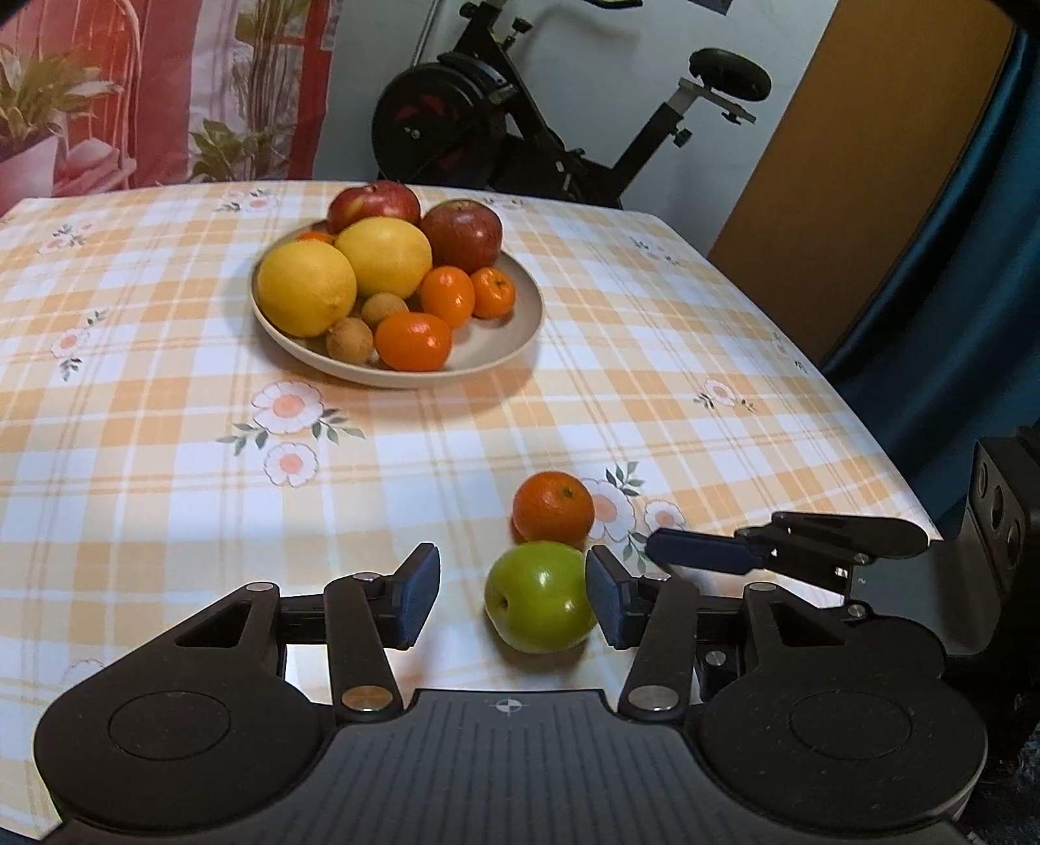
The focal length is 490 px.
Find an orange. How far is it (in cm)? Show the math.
Pixel: (554, 509)
Opposite edges: (512, 503), (594, 511)
Size in pixels = sqrt((594 - 512)^2 + (511 - 503)^2) = 82 px
Real size: about 3.8 cm
Distance from the camera = focal length * real size / size in pixels = 490 * 3.8 / 82 = 22.7 cm
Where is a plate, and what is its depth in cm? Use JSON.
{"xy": [481, 344], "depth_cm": 31.1}
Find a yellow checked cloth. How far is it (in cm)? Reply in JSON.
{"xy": [175, 461], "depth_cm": 19.8}
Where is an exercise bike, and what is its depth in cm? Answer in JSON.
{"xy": [439, 121], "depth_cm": 116.5}
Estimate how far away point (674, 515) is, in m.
0.27
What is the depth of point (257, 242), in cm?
33.2
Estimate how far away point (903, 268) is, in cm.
61.2
